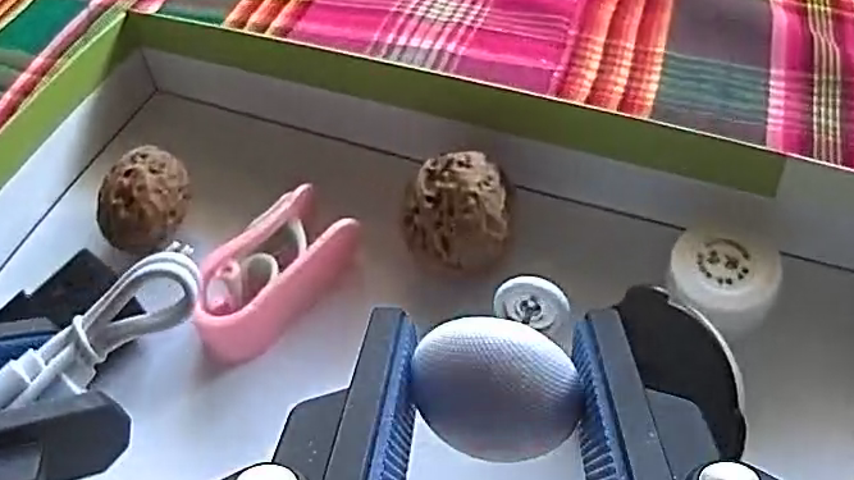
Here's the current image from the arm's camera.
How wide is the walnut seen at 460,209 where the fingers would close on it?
2.6 centimetres
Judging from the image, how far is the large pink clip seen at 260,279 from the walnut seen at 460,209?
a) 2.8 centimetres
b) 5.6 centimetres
b) 5.6 centimetres
